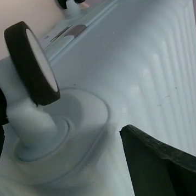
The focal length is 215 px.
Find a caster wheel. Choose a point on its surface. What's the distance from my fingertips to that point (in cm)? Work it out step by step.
Where the fingertips would meet: at (62, 126), depth ≈ 14.9 cm
Caster wheel: at (31, 63), depth ≈ 10.6 cm
Forward = object depth - fingertip depth = 10.6 - 14.9 = -4.3 cm
Right of the fingertips ≈ -1.4 cm
Down from the fingertips ≈ -3.6 cm
Straight-line distance = √(forward² + right² + down²) = √((-4.3)² + (-1.4)² + (-3.6)²) = 5.8 cm
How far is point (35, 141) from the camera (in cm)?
13.2
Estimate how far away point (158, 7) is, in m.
0.263
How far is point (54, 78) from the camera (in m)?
0.130
